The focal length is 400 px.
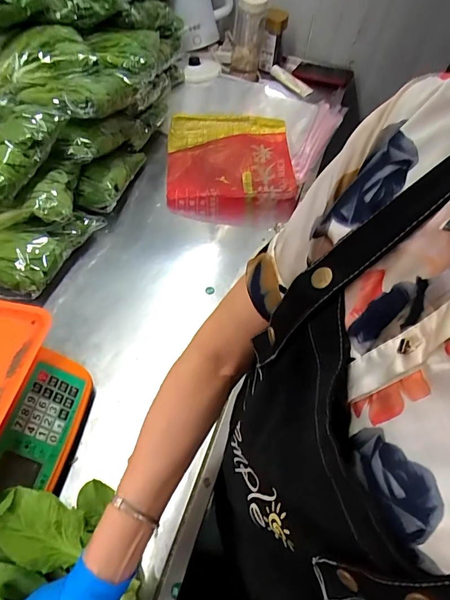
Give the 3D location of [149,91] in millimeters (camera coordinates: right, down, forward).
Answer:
(-171, -469, 899)

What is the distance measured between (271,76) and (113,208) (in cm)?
66.8

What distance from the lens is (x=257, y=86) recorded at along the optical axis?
1.092 meters

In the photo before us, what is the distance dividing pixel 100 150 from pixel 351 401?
0.700m

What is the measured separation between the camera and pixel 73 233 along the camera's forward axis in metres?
0.728

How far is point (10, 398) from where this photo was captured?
470 mm

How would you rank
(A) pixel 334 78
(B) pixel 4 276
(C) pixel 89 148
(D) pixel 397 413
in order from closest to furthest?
(D) pixel 397 413
(B) pixel 4 276
(C) pixel 89 148
(A) pixel 334 78

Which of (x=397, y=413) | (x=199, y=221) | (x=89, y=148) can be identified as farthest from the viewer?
(x=199, y=221)

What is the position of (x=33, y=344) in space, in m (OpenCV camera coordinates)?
(-0.246, 0.058, 0.513)

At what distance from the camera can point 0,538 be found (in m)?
0.400

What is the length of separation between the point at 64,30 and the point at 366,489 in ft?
3.218

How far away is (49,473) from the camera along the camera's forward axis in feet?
1.652

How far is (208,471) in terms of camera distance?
0.514 metres

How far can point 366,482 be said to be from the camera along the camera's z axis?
0.731ft

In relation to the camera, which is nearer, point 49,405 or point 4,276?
point 49,405

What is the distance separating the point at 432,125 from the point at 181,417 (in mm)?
316

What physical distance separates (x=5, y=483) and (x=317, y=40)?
1.263 metres

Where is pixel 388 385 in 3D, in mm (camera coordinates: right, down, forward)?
(96, 50, 235)

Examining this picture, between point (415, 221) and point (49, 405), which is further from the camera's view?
point (49, 405)

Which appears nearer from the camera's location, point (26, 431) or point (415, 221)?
point (415, 221)

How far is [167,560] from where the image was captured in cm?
48.0

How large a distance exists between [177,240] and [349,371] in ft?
2.065

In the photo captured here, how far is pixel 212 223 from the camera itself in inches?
34.38
